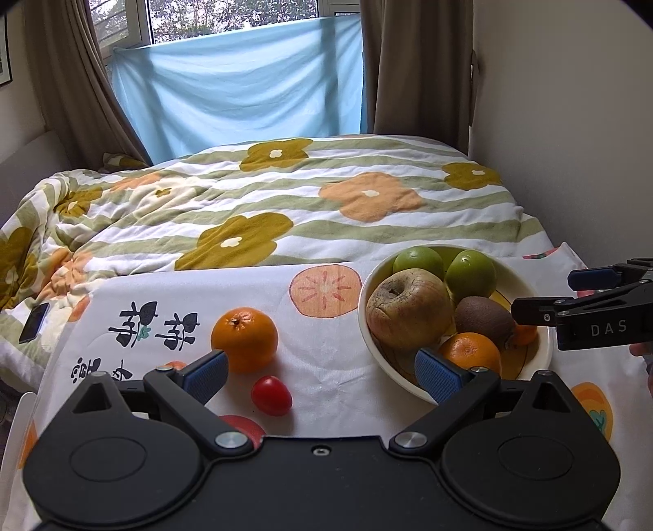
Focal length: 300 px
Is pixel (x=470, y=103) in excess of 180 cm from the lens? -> No
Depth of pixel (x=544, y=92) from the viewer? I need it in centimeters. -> Looks like 65.8 cm.
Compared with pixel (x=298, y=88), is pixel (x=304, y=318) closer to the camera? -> Yes
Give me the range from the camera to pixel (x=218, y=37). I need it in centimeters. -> Somewhere near 104.5 cm.
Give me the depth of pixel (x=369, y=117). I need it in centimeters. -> I'd estimate 133.0 cm.
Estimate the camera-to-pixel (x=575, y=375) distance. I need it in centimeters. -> 22.7 cm or so.
